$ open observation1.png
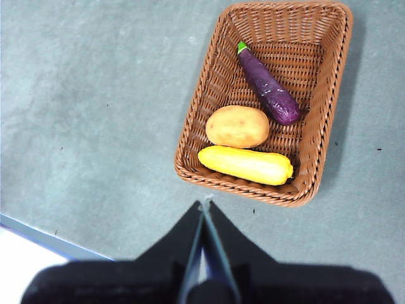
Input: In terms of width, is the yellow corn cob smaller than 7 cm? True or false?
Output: true
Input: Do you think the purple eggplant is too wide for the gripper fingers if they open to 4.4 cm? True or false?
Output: false
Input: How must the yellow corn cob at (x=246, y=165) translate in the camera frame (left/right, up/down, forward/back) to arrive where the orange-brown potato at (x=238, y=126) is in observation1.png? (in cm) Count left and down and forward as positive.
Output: (1.1, -5.2, 0.2)
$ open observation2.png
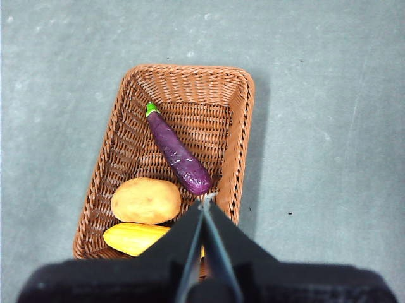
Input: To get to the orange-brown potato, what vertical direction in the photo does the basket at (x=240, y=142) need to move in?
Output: down
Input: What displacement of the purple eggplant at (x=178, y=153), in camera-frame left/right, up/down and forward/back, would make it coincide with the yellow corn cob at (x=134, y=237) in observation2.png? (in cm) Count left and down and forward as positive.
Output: (5.1, 10.3, -3.0)
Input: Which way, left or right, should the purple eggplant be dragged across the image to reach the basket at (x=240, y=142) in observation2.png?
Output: right
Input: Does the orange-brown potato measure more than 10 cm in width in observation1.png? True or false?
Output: false
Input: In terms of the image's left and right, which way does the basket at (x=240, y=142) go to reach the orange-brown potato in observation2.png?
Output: left
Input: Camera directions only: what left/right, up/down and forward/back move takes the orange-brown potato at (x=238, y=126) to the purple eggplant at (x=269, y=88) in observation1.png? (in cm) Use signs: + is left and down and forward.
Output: (-4.6, -5.5, 2.1)
